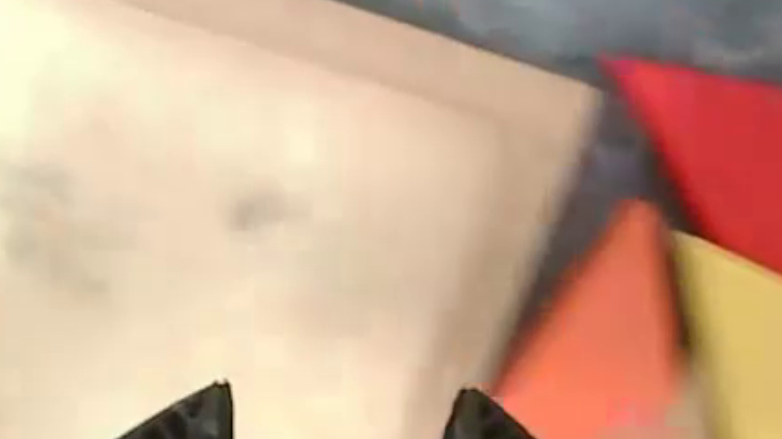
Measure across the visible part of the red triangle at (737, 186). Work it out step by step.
Real size ≈ 2.7 cm
Edge pixels: (724, 245), (762, 85)
Size in the image = √((762 − 724)² + (245 − 85)²) = 164 px
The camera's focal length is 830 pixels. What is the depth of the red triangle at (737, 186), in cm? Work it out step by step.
Depth = focal length × real size / size in the image = 830 × 2.7 / 164 = 13.7 cm
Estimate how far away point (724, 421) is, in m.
0.16
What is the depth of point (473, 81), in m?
0.14
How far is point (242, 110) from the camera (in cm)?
14.6
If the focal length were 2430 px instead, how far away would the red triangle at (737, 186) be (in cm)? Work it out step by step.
Depth = focal length × real size / size in the image = 2430 × 2.7 / 164 = 40.0 cm
